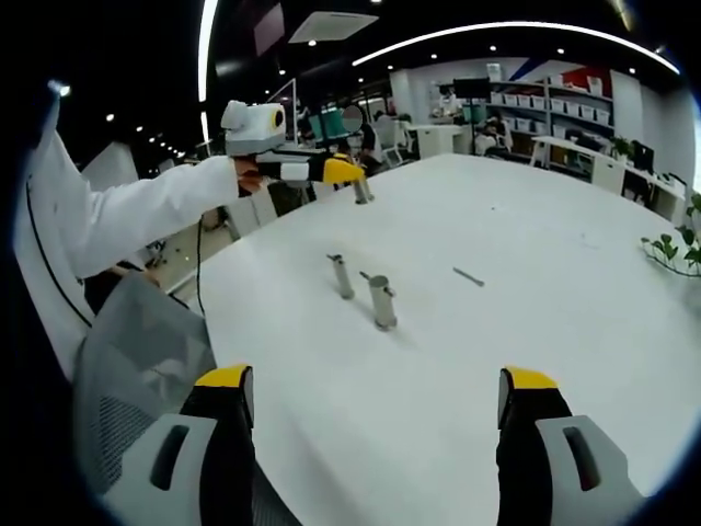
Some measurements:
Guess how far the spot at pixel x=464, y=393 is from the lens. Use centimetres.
Close to 17.7 centimetres.
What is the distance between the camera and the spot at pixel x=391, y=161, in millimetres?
Roughly 2475 millimetres.
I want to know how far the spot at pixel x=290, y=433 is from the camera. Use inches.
6.7 inches.
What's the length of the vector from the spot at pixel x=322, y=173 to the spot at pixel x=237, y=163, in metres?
About 0.116 metres.
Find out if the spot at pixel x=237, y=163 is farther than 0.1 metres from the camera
yes
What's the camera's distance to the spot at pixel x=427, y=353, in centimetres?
Estimated at 22.3 centimetres.
